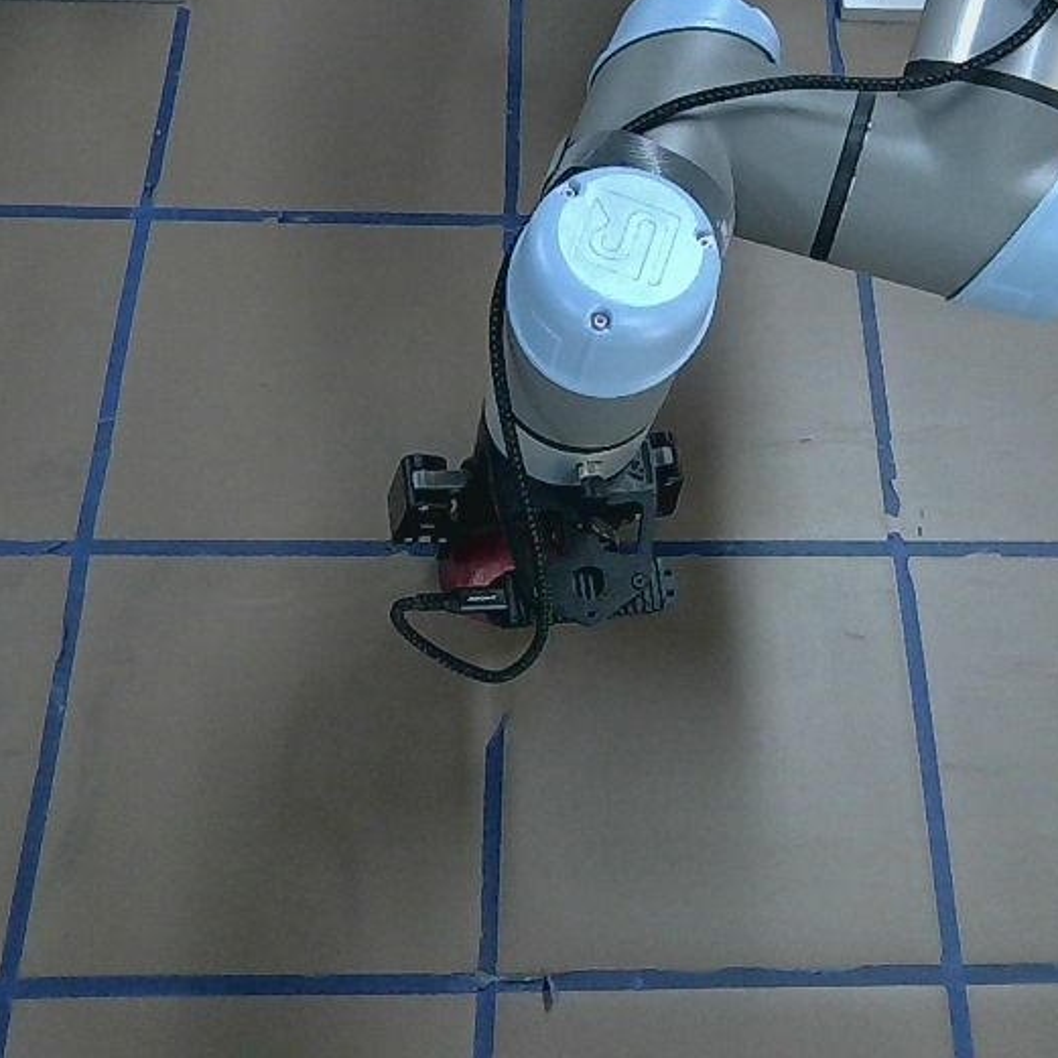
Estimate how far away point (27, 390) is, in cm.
89.3
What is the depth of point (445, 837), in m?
0.769
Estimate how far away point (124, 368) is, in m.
0.901
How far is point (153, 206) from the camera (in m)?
0.964
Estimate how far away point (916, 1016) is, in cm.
73.7
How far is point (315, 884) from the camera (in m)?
0.752
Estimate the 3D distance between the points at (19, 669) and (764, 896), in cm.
43.5
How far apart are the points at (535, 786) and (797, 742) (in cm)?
15.0
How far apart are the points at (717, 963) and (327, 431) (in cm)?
38.6
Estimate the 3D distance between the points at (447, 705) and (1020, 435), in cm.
39.8
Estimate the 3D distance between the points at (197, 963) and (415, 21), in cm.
64.4
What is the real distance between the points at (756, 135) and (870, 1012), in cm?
46.9
